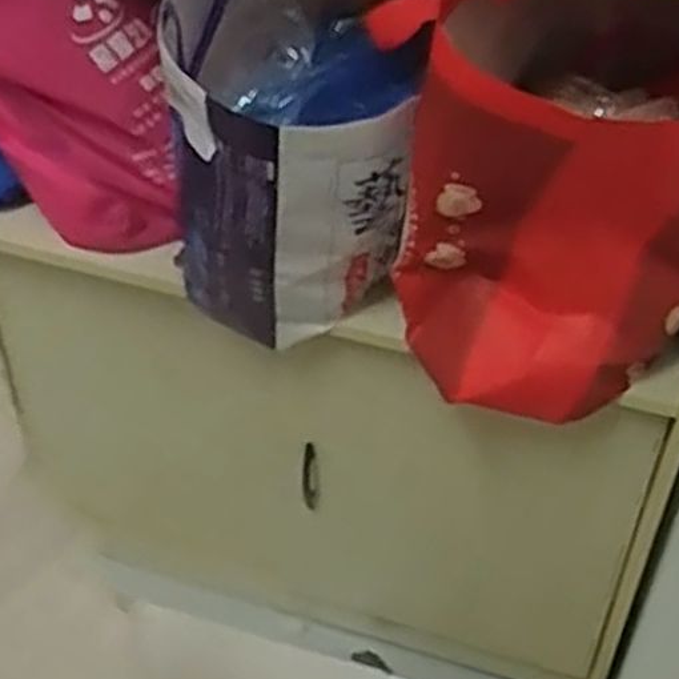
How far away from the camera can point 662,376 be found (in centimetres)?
96.6

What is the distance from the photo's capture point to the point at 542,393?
94.9 centimetres

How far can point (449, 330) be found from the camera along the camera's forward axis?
962mm

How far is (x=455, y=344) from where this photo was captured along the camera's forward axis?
96.3 cm

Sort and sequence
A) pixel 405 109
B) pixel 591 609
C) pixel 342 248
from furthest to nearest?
pixel 591 609 > pixel 342 248 > pixel 405 109

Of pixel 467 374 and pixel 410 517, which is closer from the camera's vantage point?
pixel 467 374

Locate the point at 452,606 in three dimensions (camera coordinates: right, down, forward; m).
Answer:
(0.134, 0.317, 1.218)

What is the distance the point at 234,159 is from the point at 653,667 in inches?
23.41

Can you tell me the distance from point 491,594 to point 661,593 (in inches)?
12.03

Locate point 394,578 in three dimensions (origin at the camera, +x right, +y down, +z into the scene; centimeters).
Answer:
(6.7, 28.8, 123.9)

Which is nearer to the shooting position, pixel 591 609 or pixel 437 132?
pixel 437 132

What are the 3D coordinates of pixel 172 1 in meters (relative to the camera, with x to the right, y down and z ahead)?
(-0.152, -0.309, 0.940)

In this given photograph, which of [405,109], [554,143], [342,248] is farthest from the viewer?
[342,248]

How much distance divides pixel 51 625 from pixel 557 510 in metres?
0.87

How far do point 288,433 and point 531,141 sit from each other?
55.8cm

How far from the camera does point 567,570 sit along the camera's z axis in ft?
3.74

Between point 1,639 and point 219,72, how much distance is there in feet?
2.61

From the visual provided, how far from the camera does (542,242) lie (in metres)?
0.89

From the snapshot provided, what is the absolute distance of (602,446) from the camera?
1043mm

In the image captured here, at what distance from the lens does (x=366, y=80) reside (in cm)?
100.8

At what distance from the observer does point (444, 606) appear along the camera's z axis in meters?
1.22

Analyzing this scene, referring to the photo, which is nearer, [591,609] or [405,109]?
[405,109]

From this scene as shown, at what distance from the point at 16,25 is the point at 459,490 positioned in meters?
0.68
